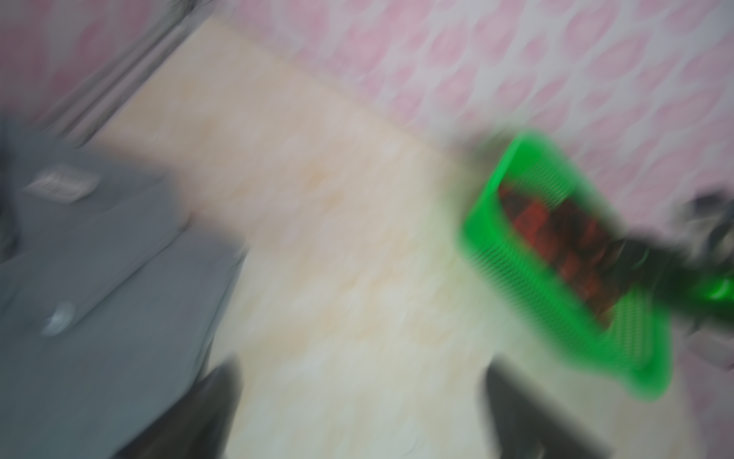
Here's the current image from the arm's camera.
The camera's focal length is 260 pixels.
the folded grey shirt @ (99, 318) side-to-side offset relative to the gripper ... 18.6 cm left
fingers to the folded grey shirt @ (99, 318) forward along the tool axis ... 8.0 cm
